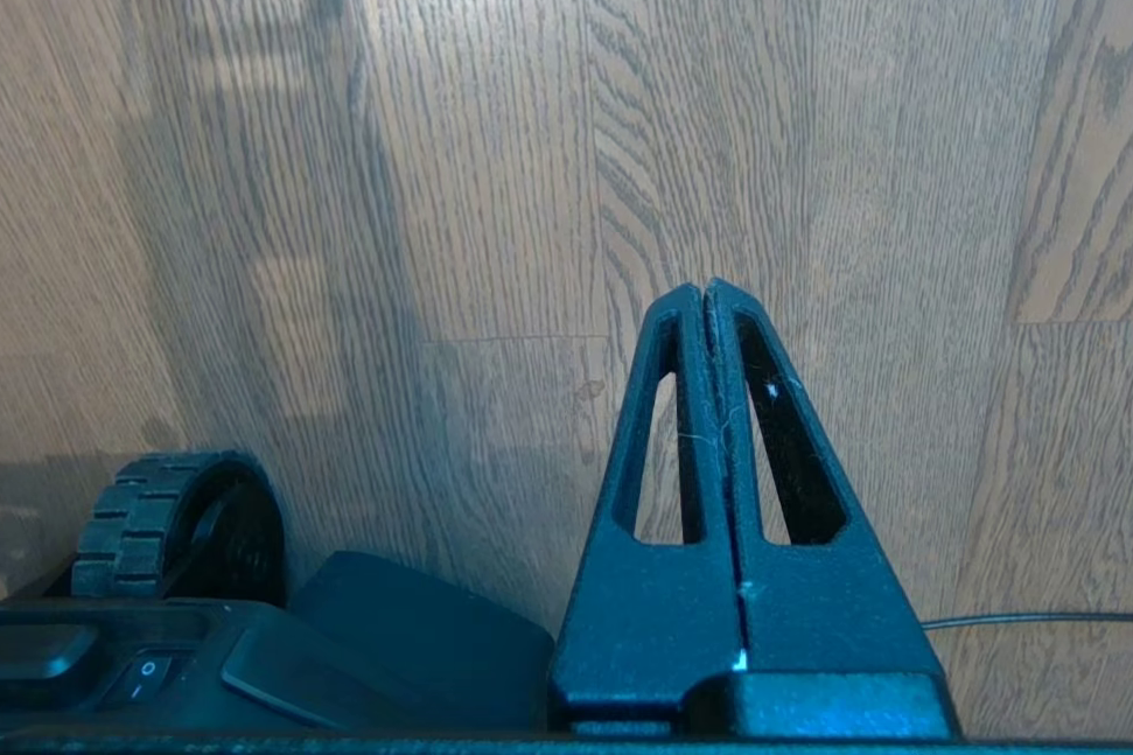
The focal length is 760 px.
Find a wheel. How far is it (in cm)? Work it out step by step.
Position in the image: (181, 537)
Endpoints: (90, 522), (281, 528)
Apparent size = sqrt((281 - 90)^2 + (528 - 522)^2) = 191 px
Actual size ≈ 11.7 cm
Depth = focal length * actual size / apparent size = 760 * 11.7 / 191 = 46.6 cm
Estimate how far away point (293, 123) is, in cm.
44.0
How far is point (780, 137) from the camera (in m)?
0.430
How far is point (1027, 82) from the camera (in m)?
0.411
